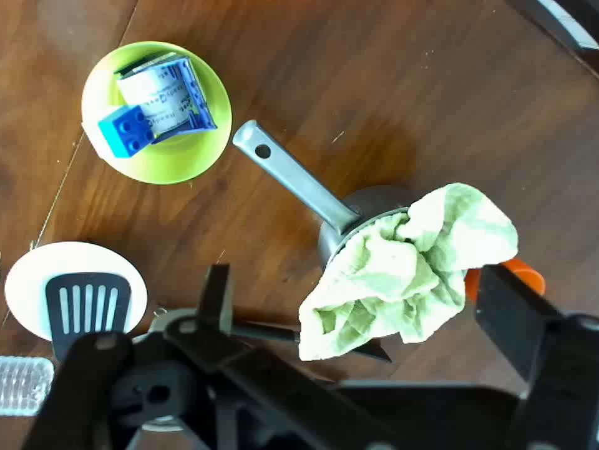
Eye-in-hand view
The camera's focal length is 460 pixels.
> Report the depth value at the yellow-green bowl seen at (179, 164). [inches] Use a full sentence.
The photo places the yellow-green bowl seen at (179, 164) at a depth of 15.9in.
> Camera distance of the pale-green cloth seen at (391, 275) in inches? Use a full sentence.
Seen from the camera, the pale-green cloth seen at (391, 275) lies at a depth of 16.3in.
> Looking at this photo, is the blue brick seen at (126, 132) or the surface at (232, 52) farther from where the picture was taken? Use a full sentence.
Checking the blue brick seen at (126, 132) against the surface at (232, 52), the farther from the camera turns out to be the surface at (232, 52).
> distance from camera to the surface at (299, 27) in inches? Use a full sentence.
The camera sees the surface at (299, 27) at a depth of 16.0in.
